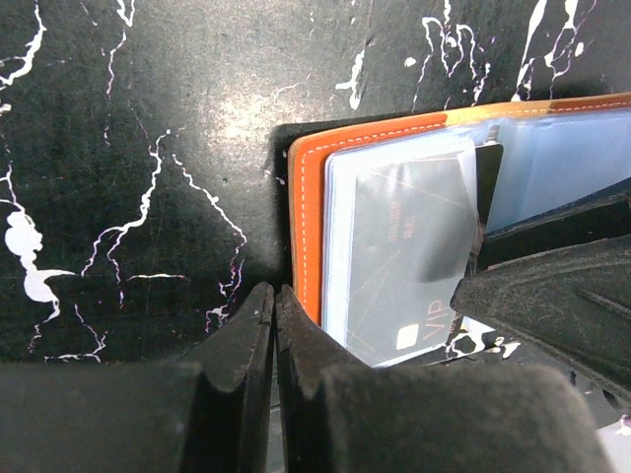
| viewer distance to the surface at (41, 56) | 4 in. |
| the surface at (235, 343) z distance from camera | 4 in. |
| the surface at (329, 27) observed depth | 5 in. |
| the surface at (36, 285) camera distance | 4 in. |
| the surface at (39, 273) z distance from camera | 4 in. |
| depth reading for the surface at (126, 102) | 4 in. |
| the surface at (406, 320) depth (from camera) | 7 in. |
